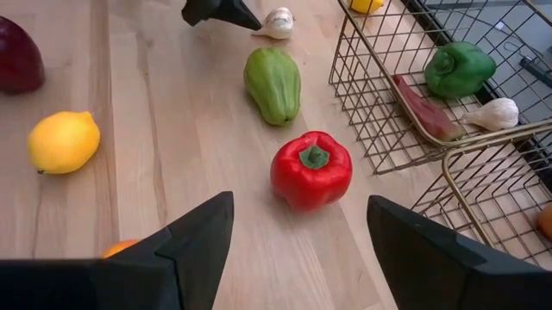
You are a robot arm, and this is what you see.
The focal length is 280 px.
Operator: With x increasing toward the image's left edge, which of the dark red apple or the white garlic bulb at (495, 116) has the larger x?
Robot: the dark red apple
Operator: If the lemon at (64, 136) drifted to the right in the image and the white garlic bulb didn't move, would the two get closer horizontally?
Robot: yes
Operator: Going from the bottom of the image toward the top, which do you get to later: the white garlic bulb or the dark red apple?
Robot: the dark red apple
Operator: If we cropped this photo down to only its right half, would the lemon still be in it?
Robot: no
